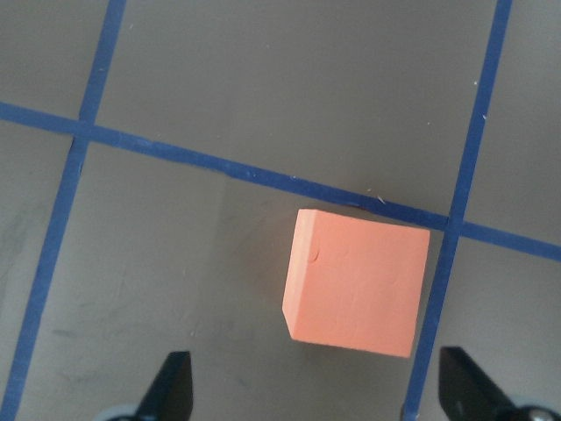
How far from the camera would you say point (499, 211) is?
Approximately 26.4 cm

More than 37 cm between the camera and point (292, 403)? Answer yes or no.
No

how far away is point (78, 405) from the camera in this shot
Approximately 24.2 cm

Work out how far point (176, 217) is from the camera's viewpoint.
Approximately 24.7 cm

